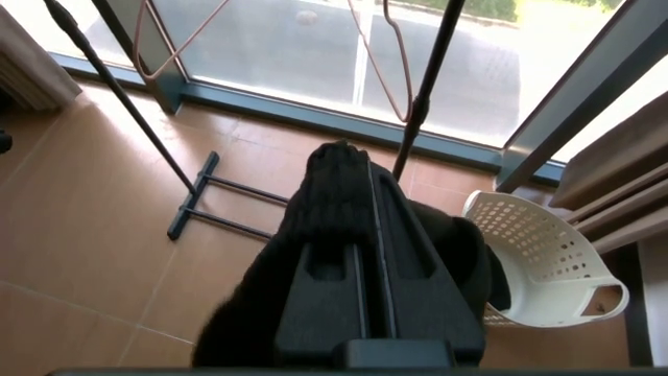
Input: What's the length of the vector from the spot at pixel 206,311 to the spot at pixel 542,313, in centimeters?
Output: 110.0
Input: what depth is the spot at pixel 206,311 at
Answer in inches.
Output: 45.5
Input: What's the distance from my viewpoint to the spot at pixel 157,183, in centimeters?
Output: 137.8
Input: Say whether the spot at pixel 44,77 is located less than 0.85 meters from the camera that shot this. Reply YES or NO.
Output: NO
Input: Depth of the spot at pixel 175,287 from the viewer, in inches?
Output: 46.9
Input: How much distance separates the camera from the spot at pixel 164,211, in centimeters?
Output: 132.3
